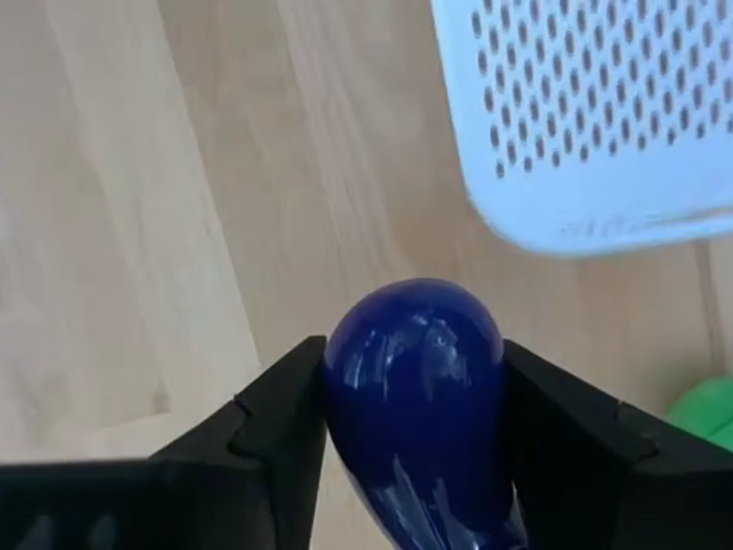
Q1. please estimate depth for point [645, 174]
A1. ~0.187 m

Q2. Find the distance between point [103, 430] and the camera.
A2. ~0.224 m

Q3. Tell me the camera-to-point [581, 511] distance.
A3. ~0.071 m

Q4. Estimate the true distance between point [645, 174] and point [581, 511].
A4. ~0.156 m

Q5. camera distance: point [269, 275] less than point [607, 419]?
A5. nope

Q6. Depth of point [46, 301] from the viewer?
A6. ~0.217 m

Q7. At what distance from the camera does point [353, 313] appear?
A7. ~0.088 m

